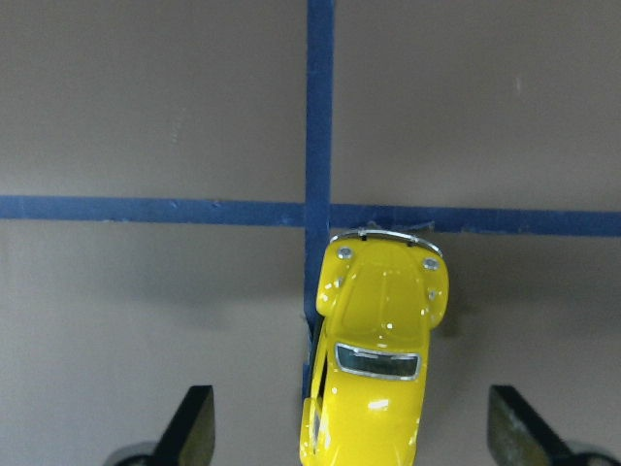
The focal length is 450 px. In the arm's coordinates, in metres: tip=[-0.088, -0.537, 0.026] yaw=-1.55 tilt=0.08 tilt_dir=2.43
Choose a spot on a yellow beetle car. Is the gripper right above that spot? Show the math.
Yellow beetle car: pixel (378, 369)
Where the gripper would land: (348, 396)
Offset right in the picture ~ 0.011 m
Offset up in the picture ~ 0.012 m
Picture right, in the arm's axes = (cos(yaw), sin(yaw)) = (cos(-1.55), sin(-1.55)) = (0.021, -1.000)
Picture up, in the arm's axes = (-sin(yaw), cos(yaw)) = (1.000, 0.021)
Move = offset right * picture right + offset up * picture up = 0.011 * (0.021, -1.000) + 0.012 * (1.000, 0.021) = (0.012, -0.011) m
Target = tip + move = (-0.088, -0.537) + (0.012, -0.011) = (-0.076, -0.548) m
Length of the move = sqrt(0.012**2 + (-0.011)**2) = 0.016 m
Lined up (within 0.02 m)? 0.016 < 0.02, so yes
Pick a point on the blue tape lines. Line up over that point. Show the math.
Blue tape lines: pixel (319, 116)
Where the gripper would land: (348, 396)
Offset right in the picture ~ -0.009 m
Offset up in the picture ~ 0.099 m
Picture right, in the arm's axes = (cos(yaw), sin(yaw)) = (cos(-1.55), sin(-1.55)) = (0.021, -1.000)
Picture up, in the arm's axes = (-sin(yaw), cos(yaw)) = (1.000, 0.021)
Move = offset right * picture right + offset up * picture up = -0.009 * (0.021, -1.000) + 0.099 * (1.000, 0.021) = (0.099, 0.011) m
Target = tip + move = (-0.088, -0.537) + (0.099, 0.011) = (0.011, -0.526) m
Length of the move = sqrt(0.099**2 + 0.011**2) = 0.100 m
Lined up before moving (within 0.02 m)? 0.100 >= 0.02, so no
